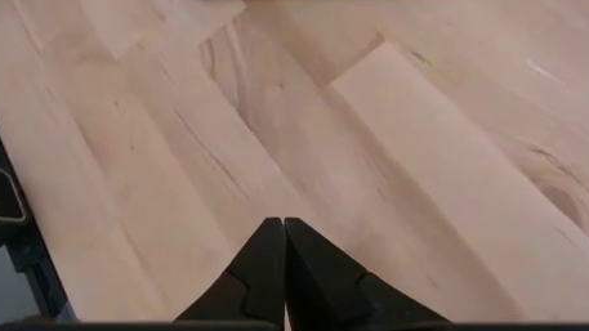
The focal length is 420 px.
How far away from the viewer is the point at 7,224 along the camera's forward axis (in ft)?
0.752

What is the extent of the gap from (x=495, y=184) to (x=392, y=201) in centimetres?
4.8

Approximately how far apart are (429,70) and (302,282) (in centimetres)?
18.0

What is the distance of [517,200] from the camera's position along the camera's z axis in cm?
20.7

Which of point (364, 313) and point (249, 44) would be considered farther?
point (249, 44)

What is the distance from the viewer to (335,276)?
74mm

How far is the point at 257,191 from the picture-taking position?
23.2 cm

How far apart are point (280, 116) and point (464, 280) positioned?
125 mm

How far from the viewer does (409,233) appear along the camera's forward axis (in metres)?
0.212

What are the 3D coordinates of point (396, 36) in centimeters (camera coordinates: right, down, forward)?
(5.6, -7.2, 24.0)

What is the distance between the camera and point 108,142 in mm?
260

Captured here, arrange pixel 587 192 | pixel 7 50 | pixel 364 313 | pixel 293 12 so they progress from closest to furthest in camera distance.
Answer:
pixel 364 313 → pixel 587 192 → pixel 293 12 → pixel 7 50

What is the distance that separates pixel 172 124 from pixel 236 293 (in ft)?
0.673

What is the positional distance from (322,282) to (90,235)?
0.218 m

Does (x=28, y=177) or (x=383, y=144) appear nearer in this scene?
(x=383, y=144)

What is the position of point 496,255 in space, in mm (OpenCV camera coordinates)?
(92, 41, 203)

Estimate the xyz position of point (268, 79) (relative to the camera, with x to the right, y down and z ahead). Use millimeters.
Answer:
(-16, -51, 248)

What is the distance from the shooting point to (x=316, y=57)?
246 millimetres

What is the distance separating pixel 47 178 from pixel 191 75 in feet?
0.393

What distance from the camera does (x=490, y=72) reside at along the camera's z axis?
0.739ft

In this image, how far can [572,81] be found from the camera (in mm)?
217

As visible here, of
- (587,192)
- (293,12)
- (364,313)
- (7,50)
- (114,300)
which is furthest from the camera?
(7,50)

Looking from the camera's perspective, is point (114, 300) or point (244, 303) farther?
point (114, 300)
